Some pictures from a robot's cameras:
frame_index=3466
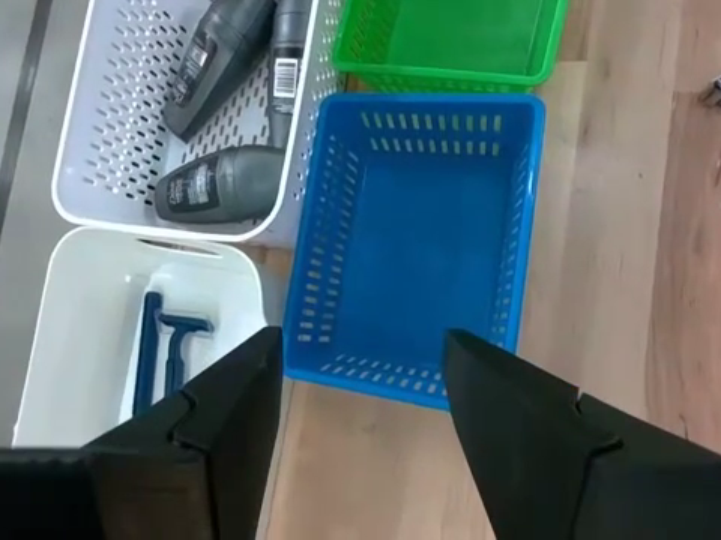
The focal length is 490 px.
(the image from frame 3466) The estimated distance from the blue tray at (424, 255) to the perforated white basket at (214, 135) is 7 inches.
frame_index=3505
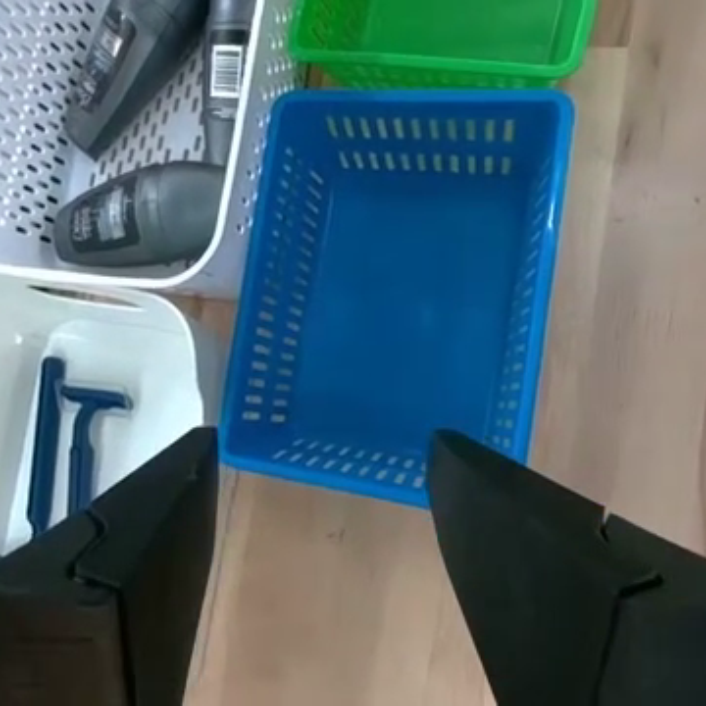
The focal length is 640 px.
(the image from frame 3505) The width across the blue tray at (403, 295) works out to 4 inches.
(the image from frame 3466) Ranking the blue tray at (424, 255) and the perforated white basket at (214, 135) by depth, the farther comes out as the perforated white basket.
